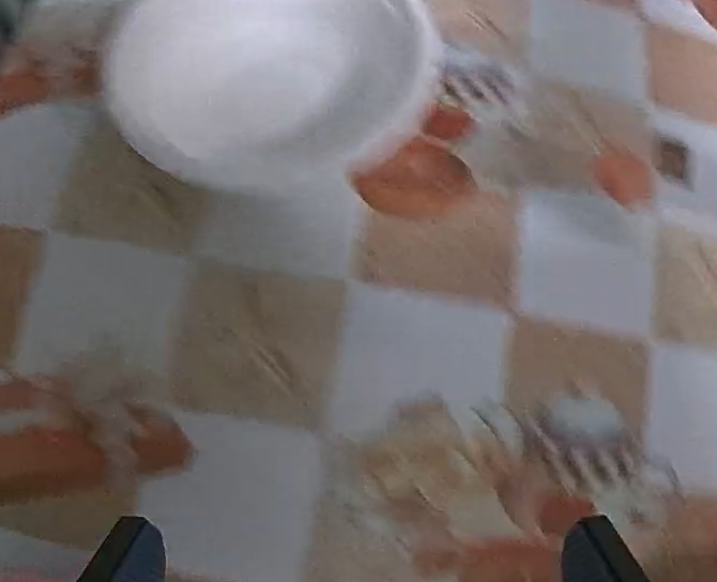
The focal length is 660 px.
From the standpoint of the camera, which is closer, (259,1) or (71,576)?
(71,576)

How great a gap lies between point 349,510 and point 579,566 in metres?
0.15

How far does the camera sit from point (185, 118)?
285 mm

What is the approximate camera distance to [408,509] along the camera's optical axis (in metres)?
0.24

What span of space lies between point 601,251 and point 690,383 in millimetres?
72

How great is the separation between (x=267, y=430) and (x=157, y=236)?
9.5cm

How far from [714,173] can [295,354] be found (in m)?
0.23

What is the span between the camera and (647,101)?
0.31 metres

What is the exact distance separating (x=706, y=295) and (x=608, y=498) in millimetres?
109

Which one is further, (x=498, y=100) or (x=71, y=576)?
(x=498, y=100)

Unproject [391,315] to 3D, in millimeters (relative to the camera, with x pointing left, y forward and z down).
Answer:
(-13, 268, 10)

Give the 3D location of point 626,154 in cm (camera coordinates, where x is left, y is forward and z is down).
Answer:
(-13.1, 30.2, -6.9)

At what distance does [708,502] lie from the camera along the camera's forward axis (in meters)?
0.25

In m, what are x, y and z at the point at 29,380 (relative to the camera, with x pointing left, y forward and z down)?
(0.137, 0.248, 0.034)

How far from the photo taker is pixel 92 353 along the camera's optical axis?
9.99 inches

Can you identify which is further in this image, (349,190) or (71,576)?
(349,190)

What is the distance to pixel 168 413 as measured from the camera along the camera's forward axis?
250 mm

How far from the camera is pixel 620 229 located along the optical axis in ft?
0.95

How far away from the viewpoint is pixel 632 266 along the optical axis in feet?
0.93

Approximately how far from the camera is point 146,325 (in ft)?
0.85

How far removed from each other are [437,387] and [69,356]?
0.497 feet
